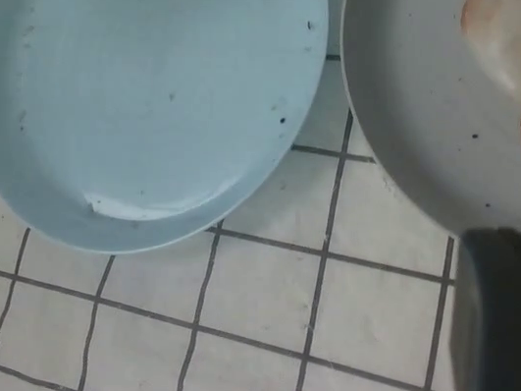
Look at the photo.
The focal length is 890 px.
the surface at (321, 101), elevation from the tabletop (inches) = 0
